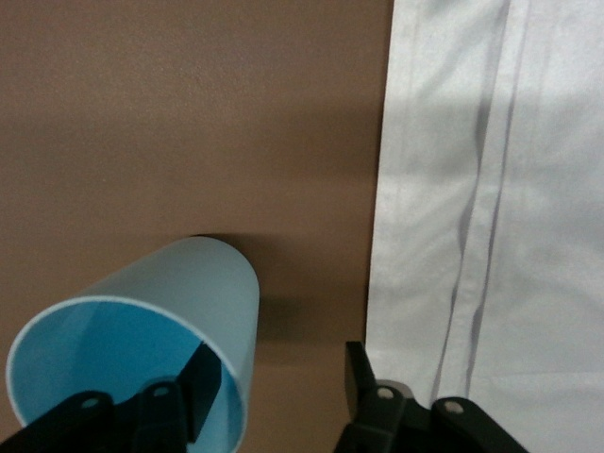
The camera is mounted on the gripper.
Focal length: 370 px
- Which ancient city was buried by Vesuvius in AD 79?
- Pompeii.
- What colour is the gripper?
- The gripper is black.
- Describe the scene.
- A light-blue cup lies on its side on a plain brown surface, with its open end facing the camera. A creased white cloth covers the right side, and two black gripper fingers reach in from the bottom edge.
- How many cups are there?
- Just one.
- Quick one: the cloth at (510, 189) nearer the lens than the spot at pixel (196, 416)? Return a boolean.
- false
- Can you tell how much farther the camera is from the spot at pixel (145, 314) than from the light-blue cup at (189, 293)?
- 64 mm
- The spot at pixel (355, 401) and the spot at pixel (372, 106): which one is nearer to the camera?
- the spot at pixel (355, 401)
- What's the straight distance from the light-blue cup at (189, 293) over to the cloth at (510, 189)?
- 145 mm
